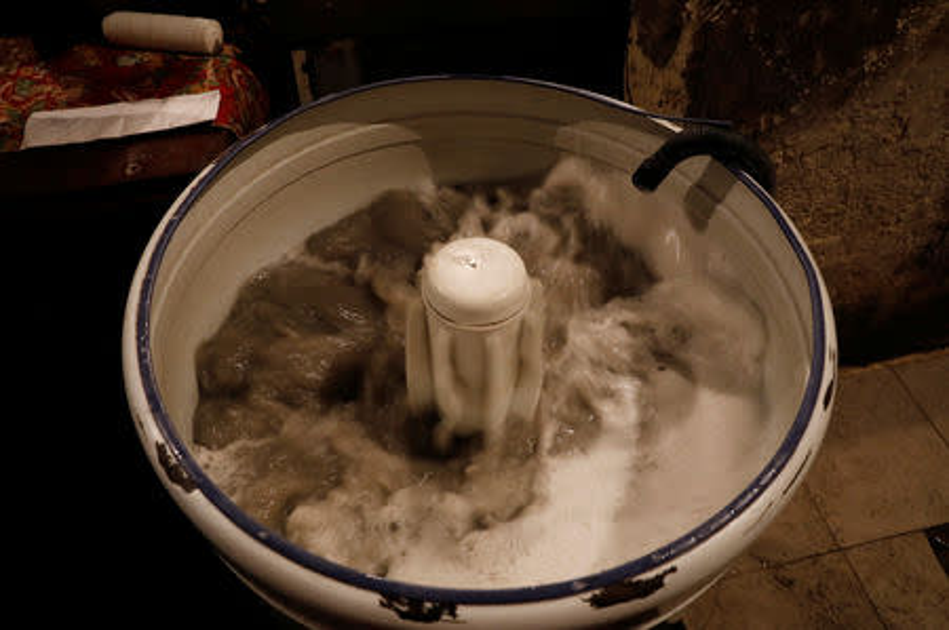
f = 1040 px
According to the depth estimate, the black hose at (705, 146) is 93.8 centimeters from the camera.
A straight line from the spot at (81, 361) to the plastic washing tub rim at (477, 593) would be 83.5 centimeters long.
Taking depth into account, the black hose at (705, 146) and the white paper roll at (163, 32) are 75.7 centimeters apart.
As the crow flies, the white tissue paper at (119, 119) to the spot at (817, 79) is 80.8 centimeters.
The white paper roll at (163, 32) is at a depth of 133.6 centimeters.
